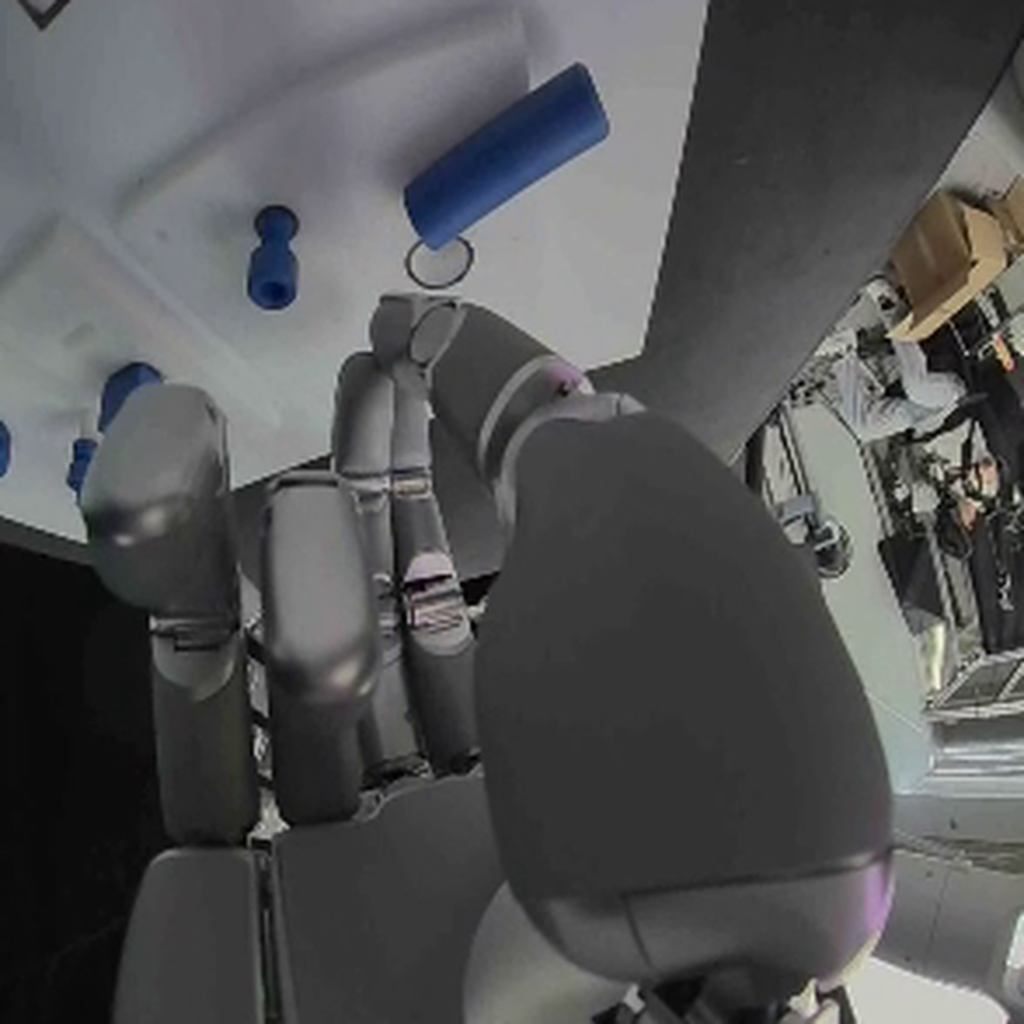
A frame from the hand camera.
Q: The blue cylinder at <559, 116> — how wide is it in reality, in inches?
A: Maybe 0.6 in.
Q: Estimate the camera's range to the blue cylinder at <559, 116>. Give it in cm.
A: It's about 9.3 cm away.
